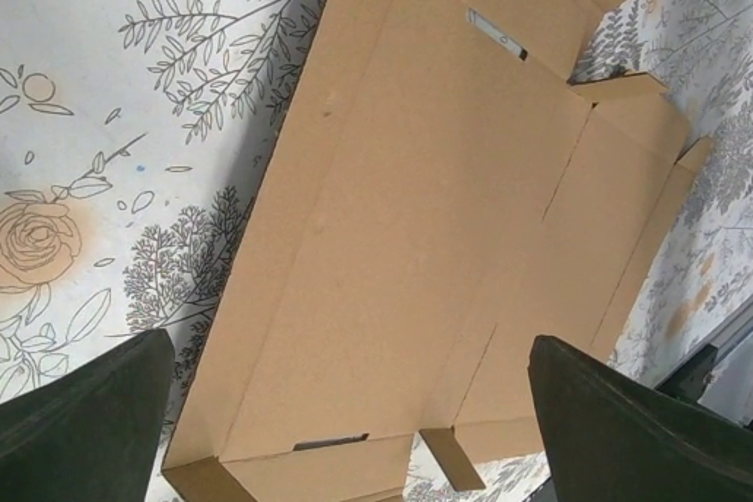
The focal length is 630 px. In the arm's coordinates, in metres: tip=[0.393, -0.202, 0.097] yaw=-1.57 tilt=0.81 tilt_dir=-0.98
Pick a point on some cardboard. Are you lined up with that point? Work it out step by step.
Cardboard: at (476, 184)
Going straight down, the gripper lands at: (185, 229)
Offset right in the picture ≈ 0.144 m
Offset up in the picture ≈ -0.015 m, after correcting for the viewing angle (in raw pixels, the point is above the landing spot)
Picture right, in the arm's axes = (cos(yaw), sin(yaw)) = (cos(-1.57), sin(-1.57)) = (0.001, -1.000)
Picture up, in the arm's axes = (-sin(yaw), cos(yaw)) = (1.000, 0.001)
Move = offset right × picture right + offset up × picture up = 0.144 × (0.001, -1.000) + (-0.015) × (1.000, 0.001) = (-0.015, -0.144) m
New position = tip + move = (0.393, -0.202) + (-0.015, -0.144) = (0.378, -0.346) m
Distance to move = √((-0.015)² + (-0.144)²) = 0.145 m
Lined up (within 0.02 m)? 0.145 ≥ 0.02, so no
